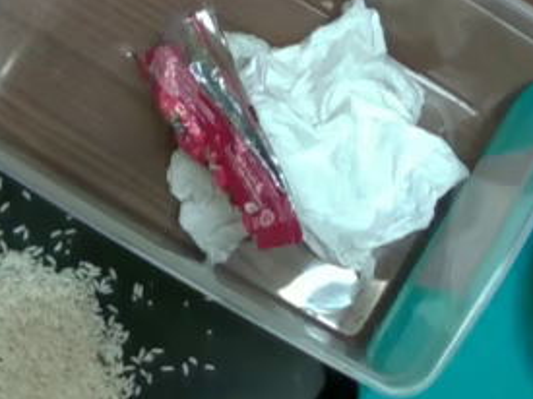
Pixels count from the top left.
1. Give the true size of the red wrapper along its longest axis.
Around 4.8 inches.
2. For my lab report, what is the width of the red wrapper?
Around 1.6 inches.
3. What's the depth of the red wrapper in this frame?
Around 12.7 inches.
